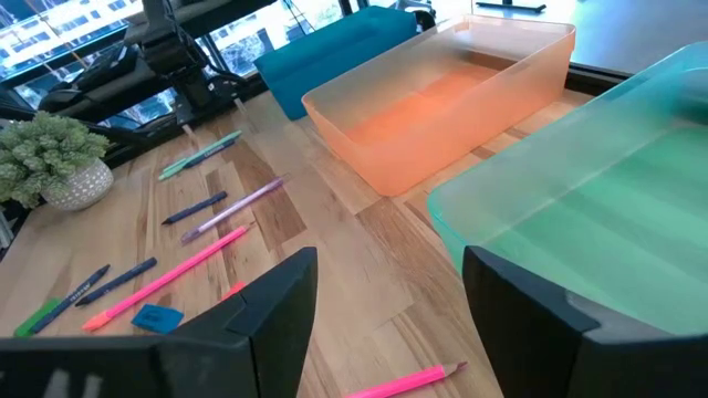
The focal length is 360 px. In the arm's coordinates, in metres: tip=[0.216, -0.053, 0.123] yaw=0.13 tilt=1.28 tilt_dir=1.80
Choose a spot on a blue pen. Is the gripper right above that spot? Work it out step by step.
Blue pen: at (84, 286)
Where the gripper would land: below the picture
Gap right in the picture ~ -0.380 m
Gap up in the picture ~ 0.178 m
Picture right, in the arm's axes = (cos(yaw), sin(yaw)) = (cos(0.13), sin(0.13)) = (0.992, 0.130)
Picture up, in the arm's axes = (-sin(yaw), cos(yaw)) = (-0.130, 0.992)
Move = gap right * picture right + gap up * picture up = -0.380 * (0.992, 0.130) + 0.178 * (-0.130, 0.992) = (-0.400, 0.127) m
Goal = tip + move = (0.216, -0.053) + (-0.400, 0.127) = (-0.184, 0.074) m
Length of the move = sqrt((-0.400)**2 + 0.127**2) = 0.420 m
Lined up (within 0.02 m)? 0.420 >= 0.02, so no
